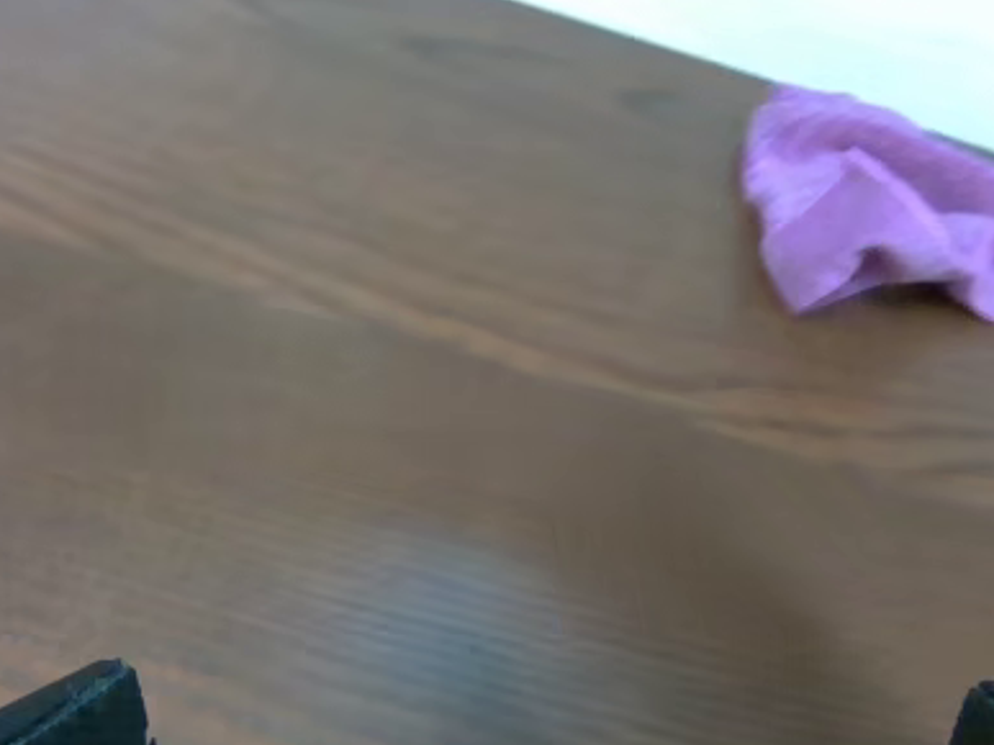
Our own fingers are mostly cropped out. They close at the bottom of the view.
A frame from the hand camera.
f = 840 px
Input: Sideways adjustment for the purple cloth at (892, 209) in centimeters?
Output: right by 15.2 cm
Input: How far is the purple cloth in front of your fingers, counting only the gripper's forward direction in centimeters?
Output: 30.5 cm
Input: From the gripper's perspective, how far above or below its aim is the purple cloth in centimeters?
Output: up by 1.0 cm
